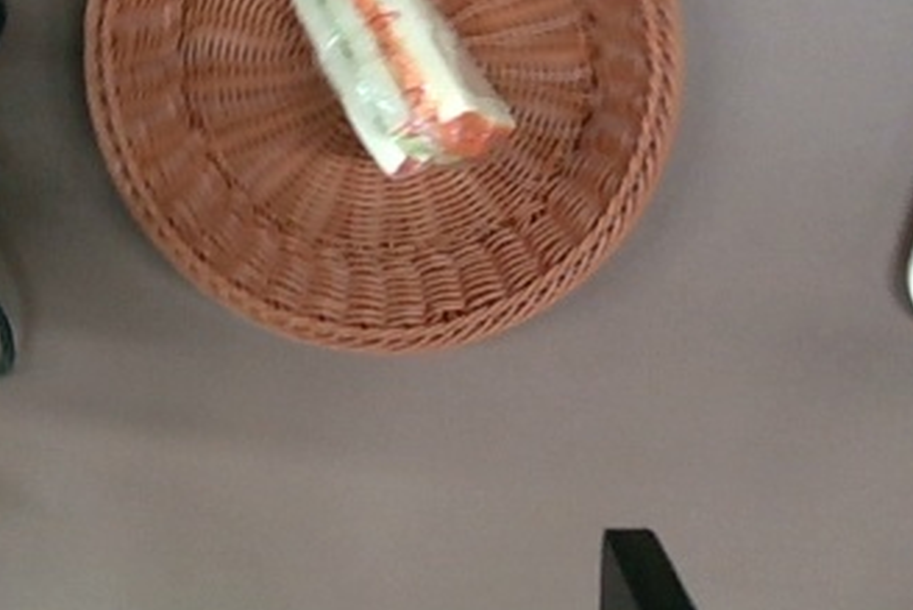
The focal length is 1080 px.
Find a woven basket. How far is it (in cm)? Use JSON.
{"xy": [237, 160], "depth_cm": 59.0}
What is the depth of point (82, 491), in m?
0.668
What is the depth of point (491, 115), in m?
0.500
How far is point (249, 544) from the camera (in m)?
0.676
